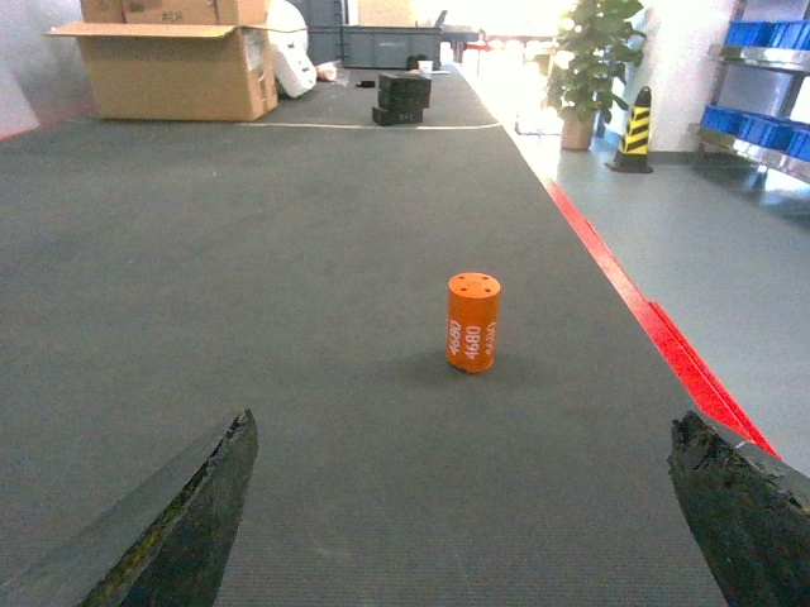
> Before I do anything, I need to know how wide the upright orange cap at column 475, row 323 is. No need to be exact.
Approx. 4 cm.
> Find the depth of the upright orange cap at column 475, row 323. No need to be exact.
Approx. 44 cm.
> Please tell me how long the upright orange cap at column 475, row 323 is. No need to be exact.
Approx. 9 cm.
